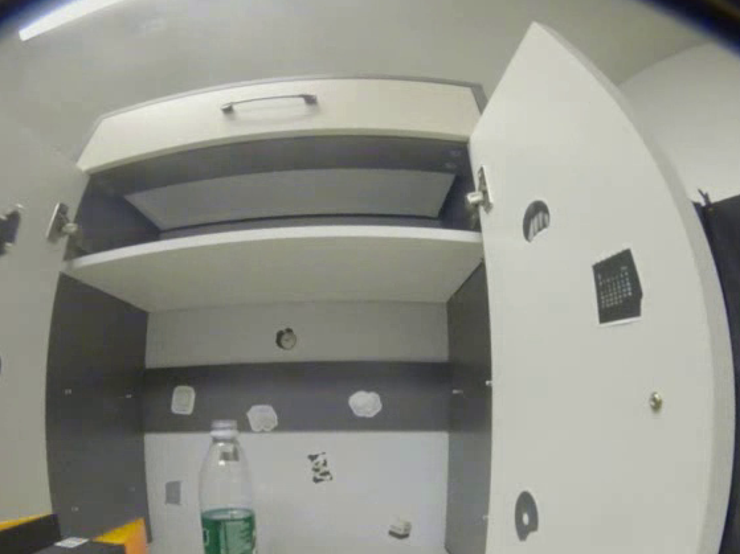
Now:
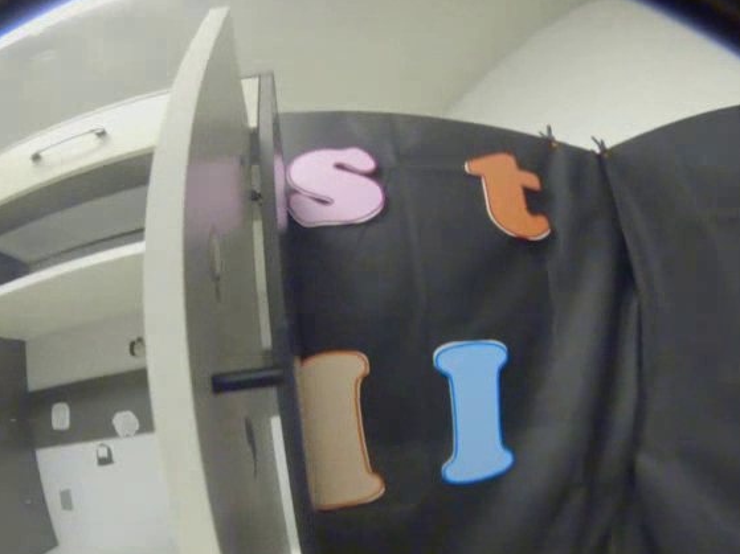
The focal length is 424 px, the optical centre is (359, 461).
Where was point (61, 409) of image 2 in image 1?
[185, 392]
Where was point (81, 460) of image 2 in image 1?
[199, 452]
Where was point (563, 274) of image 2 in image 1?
hidden
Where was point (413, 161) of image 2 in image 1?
hidden
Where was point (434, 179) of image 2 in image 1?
hidden
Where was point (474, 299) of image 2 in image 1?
hidden
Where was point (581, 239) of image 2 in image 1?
hidden
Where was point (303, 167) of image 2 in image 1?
hidden
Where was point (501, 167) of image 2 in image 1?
hidden
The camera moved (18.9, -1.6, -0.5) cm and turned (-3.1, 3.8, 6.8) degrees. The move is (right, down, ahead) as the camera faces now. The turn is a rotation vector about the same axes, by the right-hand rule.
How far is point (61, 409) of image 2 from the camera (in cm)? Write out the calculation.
In image 1: (185, 392)
Lens distortion: too large to triangulate
Depth by eye ≈ 60.9 cm
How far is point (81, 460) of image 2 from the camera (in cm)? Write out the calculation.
In image 1: (199, 452)
Lens distortion: too large to triangulate
Depth by eye ≈ 62.8 cm
